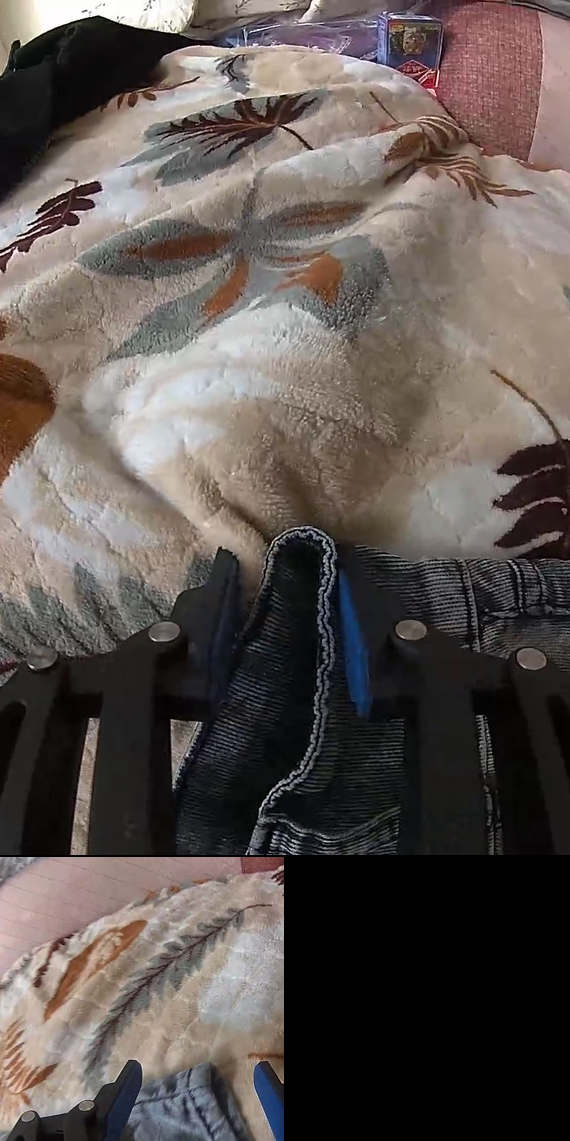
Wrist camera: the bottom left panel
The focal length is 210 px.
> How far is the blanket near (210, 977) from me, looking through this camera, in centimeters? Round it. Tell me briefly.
The blanket near (210, 977) has a depth from the camera of 18 cm.
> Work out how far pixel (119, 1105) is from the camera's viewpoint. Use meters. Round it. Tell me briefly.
The camera sees pixel (119, 1105) at a depth of 0.08 m.
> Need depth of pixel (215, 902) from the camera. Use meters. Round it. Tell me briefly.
The estimated depth of pixel (215, 902) from the camera is 0.25 m.
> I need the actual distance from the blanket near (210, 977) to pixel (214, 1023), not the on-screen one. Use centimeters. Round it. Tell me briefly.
Measured point to point, the blanket near (210, 977) and pixel (214, 1023) are 5 cm apart.
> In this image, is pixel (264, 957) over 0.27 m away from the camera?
nope
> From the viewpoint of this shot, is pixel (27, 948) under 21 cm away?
nope
